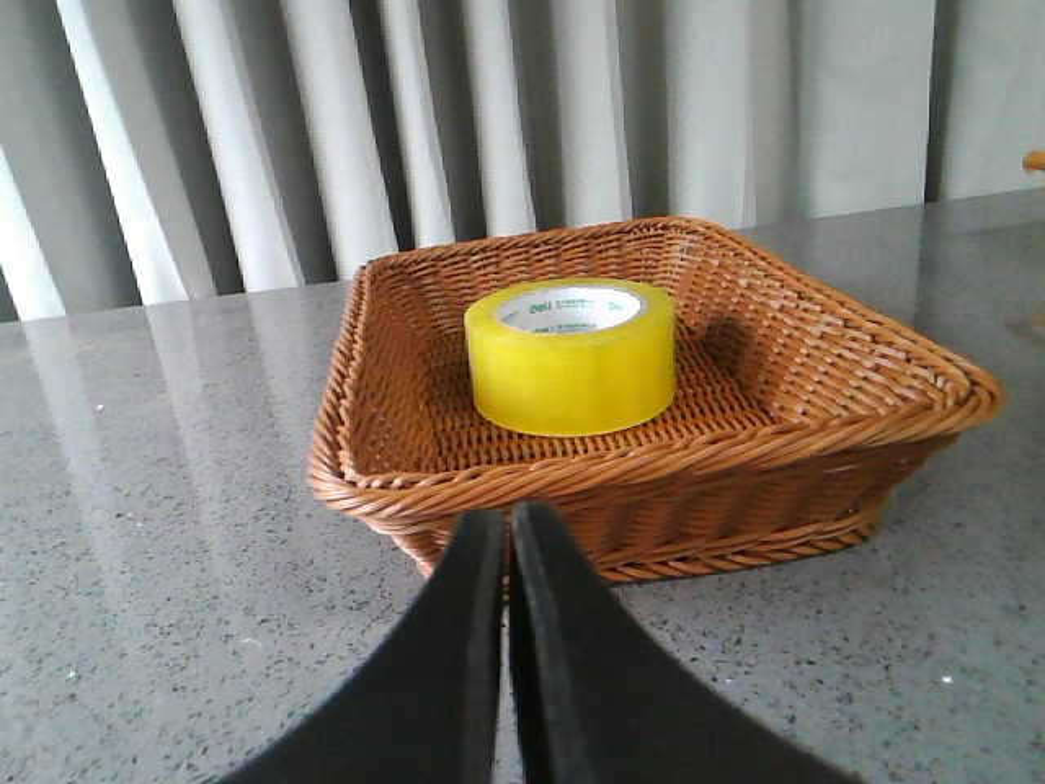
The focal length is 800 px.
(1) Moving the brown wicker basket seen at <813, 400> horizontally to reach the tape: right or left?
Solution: left
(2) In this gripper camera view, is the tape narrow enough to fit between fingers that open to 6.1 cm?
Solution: no
